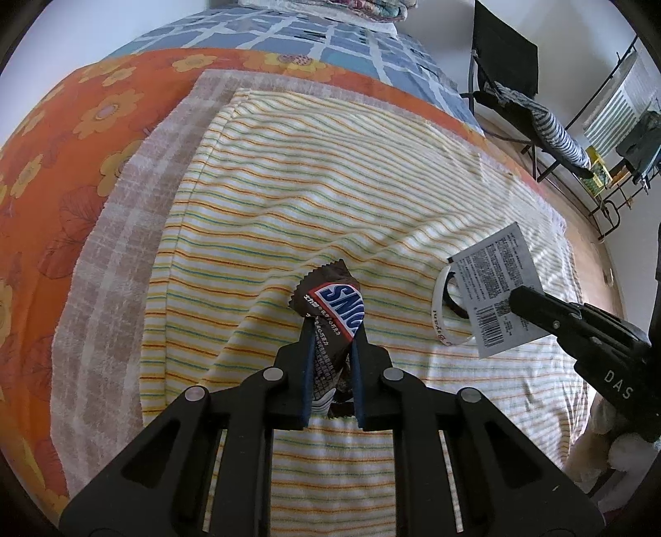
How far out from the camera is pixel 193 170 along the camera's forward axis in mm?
156

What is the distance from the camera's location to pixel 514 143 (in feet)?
4.495

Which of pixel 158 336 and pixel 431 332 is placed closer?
pixel 158 336

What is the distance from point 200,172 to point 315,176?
8.6 cm

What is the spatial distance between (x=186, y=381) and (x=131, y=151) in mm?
206

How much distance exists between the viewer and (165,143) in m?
0.166

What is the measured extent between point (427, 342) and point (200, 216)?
171 mm

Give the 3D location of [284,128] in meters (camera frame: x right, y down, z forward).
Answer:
(-0.041, -0.115, 0.198)

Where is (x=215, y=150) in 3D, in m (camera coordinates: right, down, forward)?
(-0.089, -0.086, 0.170)

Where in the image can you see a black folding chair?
[506, 62]

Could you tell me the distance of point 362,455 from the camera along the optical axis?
0.377 feet

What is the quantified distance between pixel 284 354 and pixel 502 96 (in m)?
1.070

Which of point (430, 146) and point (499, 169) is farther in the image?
point (499, 169)

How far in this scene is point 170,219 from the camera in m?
0.139

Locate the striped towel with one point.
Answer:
[372,198]

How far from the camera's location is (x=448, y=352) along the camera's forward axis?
0.159 meters

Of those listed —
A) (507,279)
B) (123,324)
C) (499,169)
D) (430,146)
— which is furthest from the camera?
(499,169)

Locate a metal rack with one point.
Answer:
[618, 198]

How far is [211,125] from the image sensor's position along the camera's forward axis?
0.175 meters

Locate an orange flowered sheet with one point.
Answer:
(83,123)

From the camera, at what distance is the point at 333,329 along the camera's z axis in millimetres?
110
